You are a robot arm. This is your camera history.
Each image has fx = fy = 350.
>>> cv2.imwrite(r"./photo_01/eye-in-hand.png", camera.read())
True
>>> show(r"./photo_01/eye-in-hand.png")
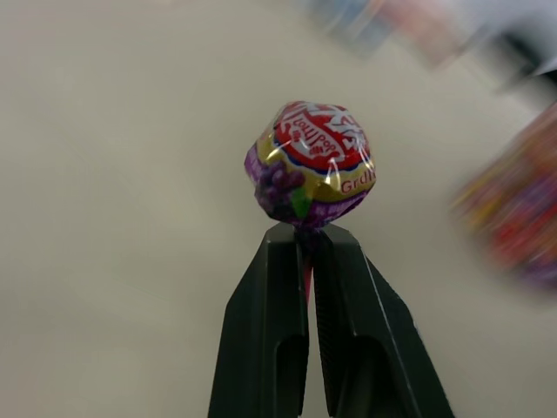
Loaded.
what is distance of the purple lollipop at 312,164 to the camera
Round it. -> 0.07m
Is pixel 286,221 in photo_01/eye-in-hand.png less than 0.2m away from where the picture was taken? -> yes
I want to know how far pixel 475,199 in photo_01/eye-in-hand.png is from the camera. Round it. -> 0.29m
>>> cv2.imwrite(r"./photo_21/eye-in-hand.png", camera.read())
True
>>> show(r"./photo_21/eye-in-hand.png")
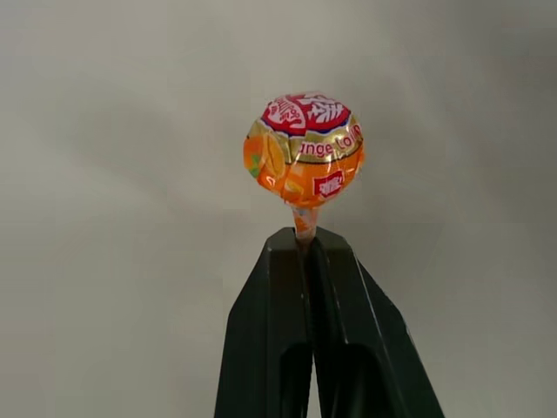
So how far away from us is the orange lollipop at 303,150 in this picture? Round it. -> 0.08m
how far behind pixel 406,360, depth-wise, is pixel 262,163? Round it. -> 0.02m
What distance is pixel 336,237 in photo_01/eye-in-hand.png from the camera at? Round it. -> 0.08m
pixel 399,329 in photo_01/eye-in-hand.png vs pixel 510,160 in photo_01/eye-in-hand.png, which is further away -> pixel 510,160 in photo_01/eye-in-hand.png
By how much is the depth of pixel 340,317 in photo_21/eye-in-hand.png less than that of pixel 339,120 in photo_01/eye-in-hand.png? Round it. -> 0.02m
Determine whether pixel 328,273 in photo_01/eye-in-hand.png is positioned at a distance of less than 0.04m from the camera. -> no
